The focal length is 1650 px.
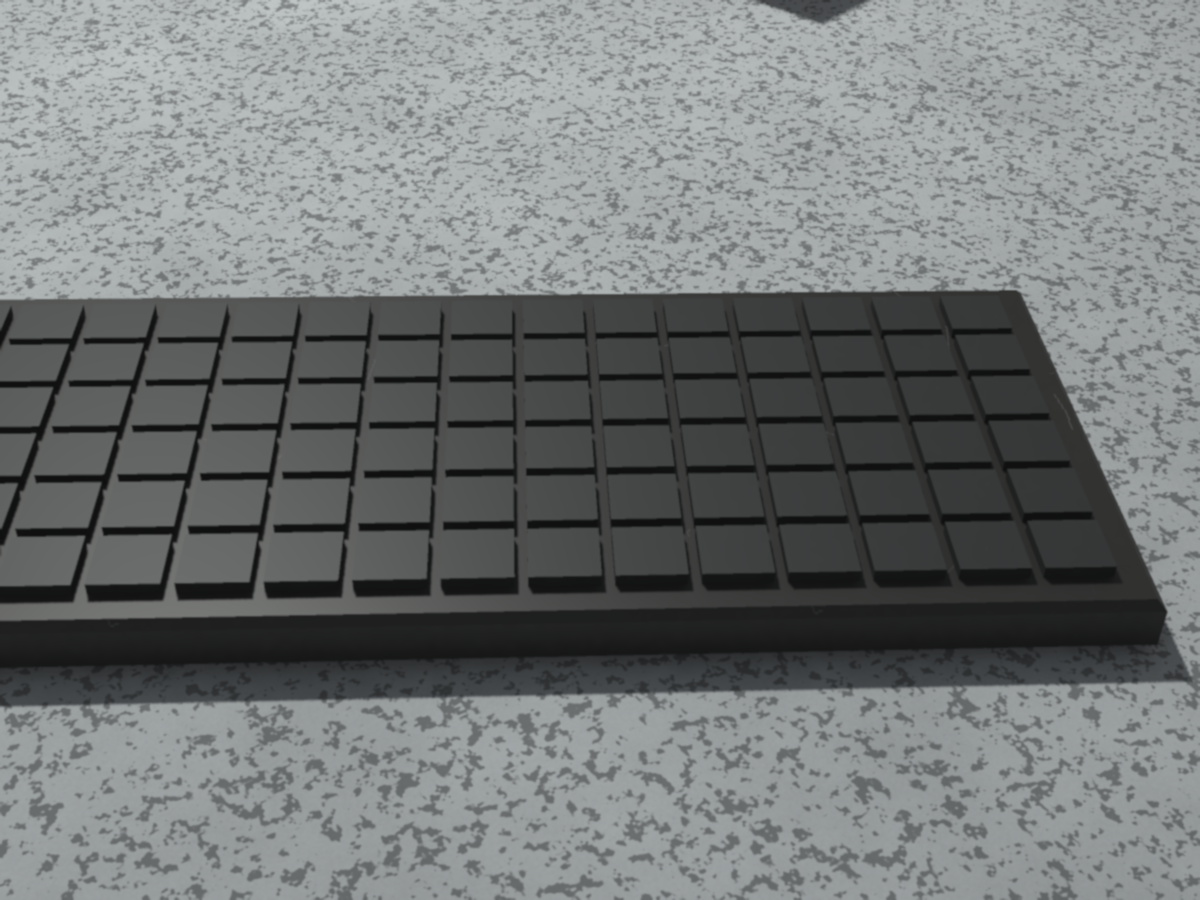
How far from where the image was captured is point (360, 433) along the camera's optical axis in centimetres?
40.3

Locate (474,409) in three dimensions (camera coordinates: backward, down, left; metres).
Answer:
(-0.407, -0.010, 0.031)

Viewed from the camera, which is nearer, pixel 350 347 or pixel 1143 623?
pixel 1143 623

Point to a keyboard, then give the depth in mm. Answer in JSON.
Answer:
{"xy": [547, 479], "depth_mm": 386}

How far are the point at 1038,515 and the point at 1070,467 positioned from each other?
24 millimetres

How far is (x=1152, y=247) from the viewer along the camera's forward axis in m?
0.508

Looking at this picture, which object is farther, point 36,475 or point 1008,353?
point 1008,353

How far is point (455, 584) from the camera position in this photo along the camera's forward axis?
359 mm

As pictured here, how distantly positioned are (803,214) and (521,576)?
204mm

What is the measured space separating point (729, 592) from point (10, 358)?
196 millimetres

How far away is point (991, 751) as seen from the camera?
34.4 cm

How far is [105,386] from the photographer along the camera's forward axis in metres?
0.415

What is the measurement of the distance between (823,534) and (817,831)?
0.238 ft

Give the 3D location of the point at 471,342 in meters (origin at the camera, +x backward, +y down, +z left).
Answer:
(-0.430, -0.028, 0.033)

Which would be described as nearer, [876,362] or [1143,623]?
[1143,623]

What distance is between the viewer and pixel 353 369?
1.376ft

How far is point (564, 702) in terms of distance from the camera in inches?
13.89

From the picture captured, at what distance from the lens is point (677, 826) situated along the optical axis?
32.7 cm
